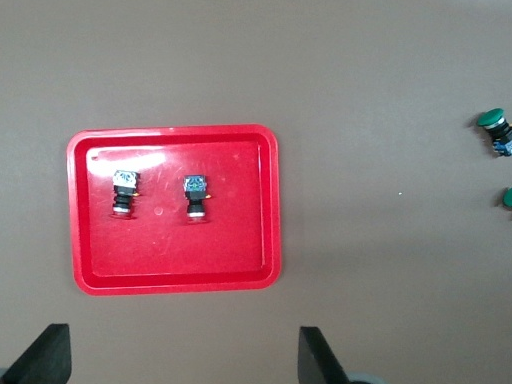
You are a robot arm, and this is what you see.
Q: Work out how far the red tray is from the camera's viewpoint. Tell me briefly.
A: The camera is separated from the red tray by 25.7 inches.
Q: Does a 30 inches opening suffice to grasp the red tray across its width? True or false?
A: true
